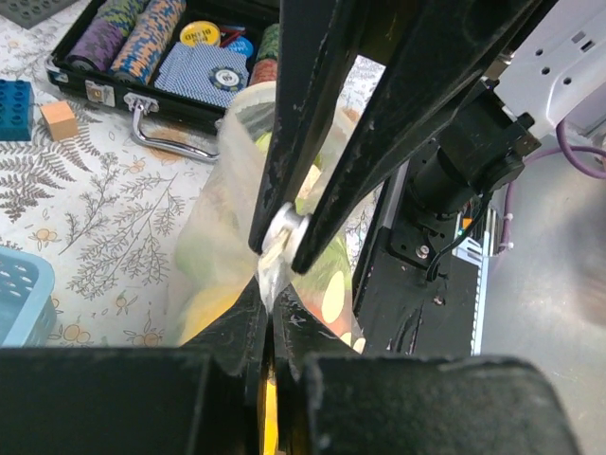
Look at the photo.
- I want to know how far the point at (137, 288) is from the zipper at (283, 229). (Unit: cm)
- 27 cm
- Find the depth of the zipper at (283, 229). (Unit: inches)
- 4 in
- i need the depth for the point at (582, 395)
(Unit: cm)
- 42 cm
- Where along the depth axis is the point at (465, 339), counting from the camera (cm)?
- 41 cm
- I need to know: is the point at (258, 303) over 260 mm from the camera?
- no
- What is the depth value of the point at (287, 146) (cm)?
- 10 cm
